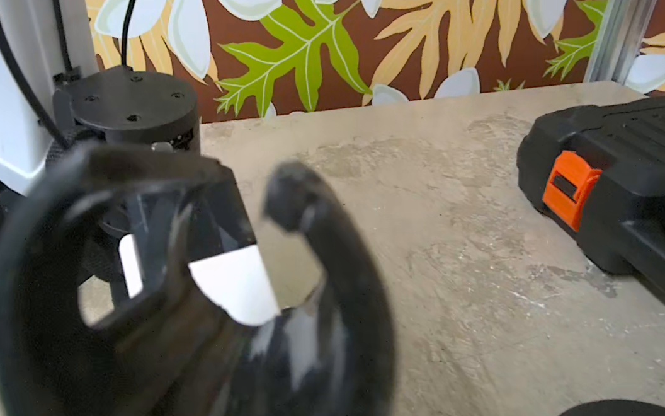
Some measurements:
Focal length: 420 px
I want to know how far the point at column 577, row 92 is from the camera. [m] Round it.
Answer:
0.66 m
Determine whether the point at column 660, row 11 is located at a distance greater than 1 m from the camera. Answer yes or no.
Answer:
No
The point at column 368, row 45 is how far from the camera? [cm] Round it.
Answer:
64 cm
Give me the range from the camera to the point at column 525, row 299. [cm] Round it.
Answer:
34 cm
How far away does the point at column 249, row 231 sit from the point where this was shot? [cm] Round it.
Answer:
11 cm
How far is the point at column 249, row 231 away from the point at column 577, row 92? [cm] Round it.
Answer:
66 cm
